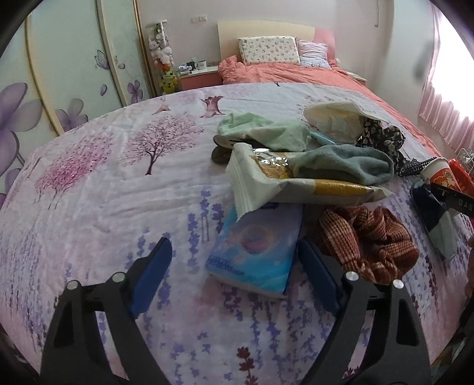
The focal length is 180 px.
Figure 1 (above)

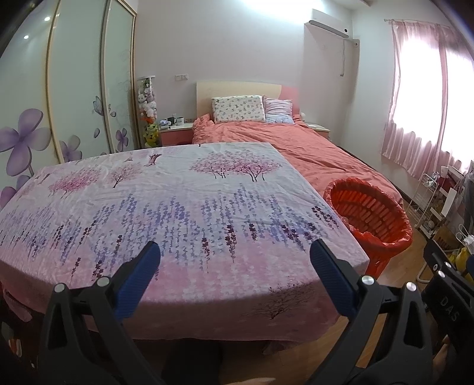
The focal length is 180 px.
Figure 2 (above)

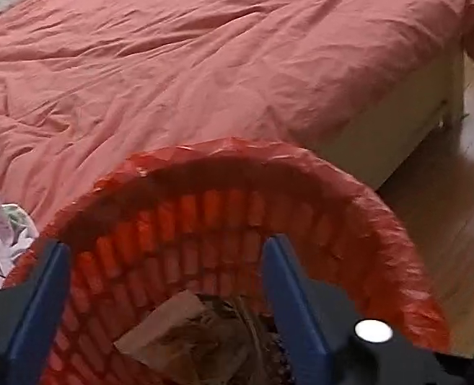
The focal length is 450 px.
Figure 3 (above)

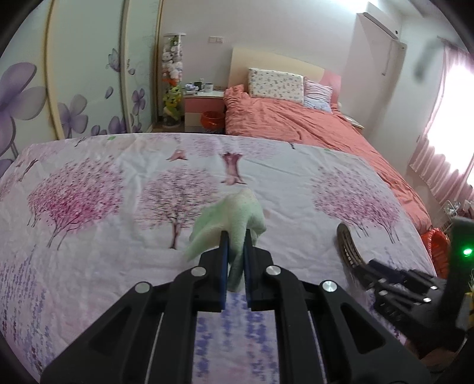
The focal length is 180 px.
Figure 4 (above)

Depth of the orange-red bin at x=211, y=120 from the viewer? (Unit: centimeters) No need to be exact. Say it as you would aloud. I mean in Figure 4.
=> one hundred sixty-two centimetres
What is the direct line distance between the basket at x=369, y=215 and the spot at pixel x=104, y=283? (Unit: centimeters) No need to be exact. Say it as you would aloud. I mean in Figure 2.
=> sixty-five centimetres
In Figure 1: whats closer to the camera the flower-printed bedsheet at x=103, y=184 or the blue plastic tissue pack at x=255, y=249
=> the blue plastic tissue pack
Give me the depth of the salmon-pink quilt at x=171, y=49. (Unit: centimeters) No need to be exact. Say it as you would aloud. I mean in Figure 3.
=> ninety-eight centimetres
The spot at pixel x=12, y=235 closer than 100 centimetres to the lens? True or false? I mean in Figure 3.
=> true
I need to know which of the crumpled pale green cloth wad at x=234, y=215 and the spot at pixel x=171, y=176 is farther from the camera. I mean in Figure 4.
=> the spot at pixel x=171, y=176
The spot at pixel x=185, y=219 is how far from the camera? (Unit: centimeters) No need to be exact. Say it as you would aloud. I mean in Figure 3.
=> thirty-five centimetres
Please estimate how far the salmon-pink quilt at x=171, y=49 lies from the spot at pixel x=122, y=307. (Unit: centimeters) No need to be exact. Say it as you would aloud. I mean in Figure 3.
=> seventy-six centimetres
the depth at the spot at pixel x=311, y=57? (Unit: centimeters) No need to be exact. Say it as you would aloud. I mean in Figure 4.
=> one hundred sixty-seven centimetres
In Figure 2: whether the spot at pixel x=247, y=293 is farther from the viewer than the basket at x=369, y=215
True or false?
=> false
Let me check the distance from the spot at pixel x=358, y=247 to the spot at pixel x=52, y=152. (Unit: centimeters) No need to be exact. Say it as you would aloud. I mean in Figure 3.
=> seventy centimetres
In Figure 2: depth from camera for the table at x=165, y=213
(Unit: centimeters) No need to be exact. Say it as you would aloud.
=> thirty-three centimetres
